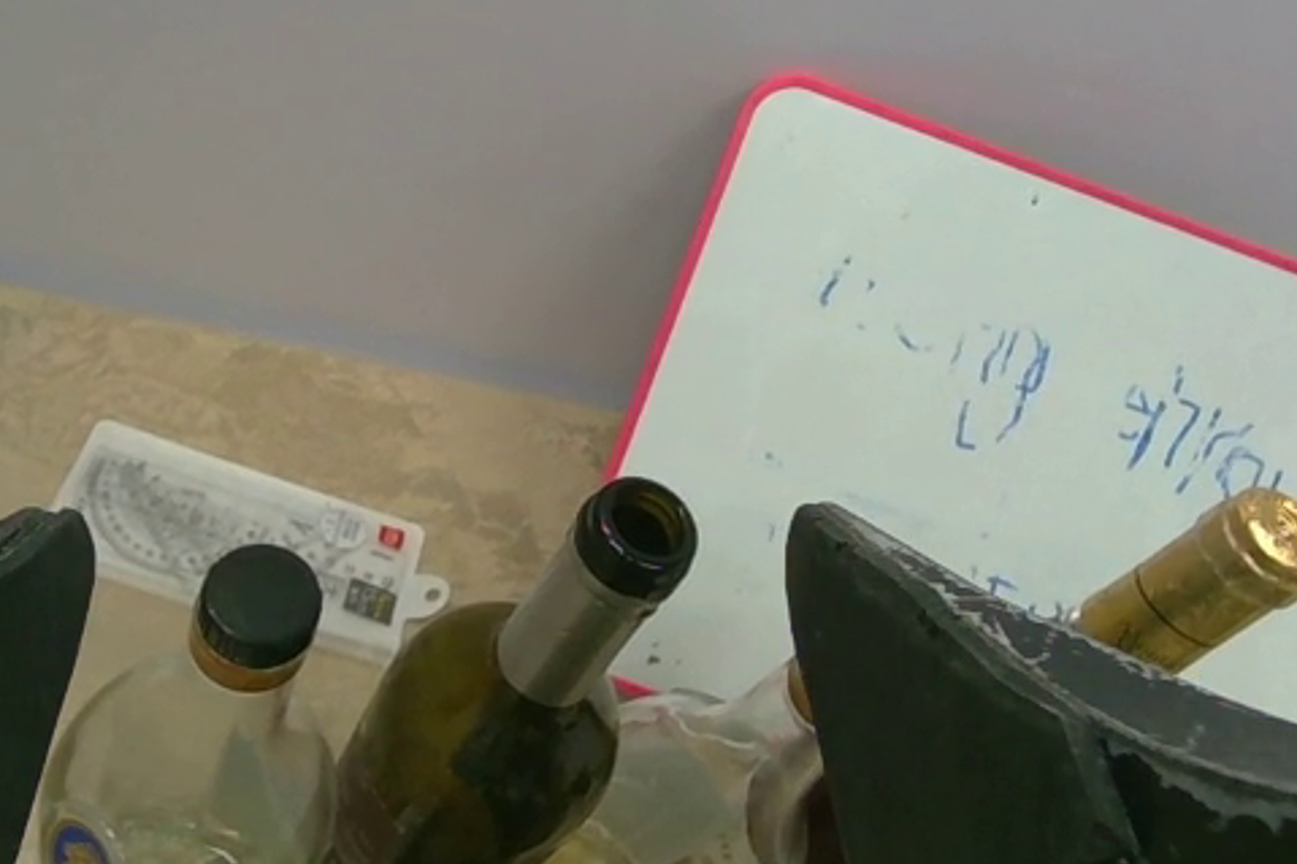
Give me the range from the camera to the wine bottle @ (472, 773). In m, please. around 0.319 metres
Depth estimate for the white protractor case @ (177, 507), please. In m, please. around 0.565 metres
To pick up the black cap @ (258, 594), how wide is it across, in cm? around 2.8 centimetres
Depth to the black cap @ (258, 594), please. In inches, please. around 10.5 inches
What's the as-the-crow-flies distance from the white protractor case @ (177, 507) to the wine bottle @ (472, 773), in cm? around 29.0 centimetres
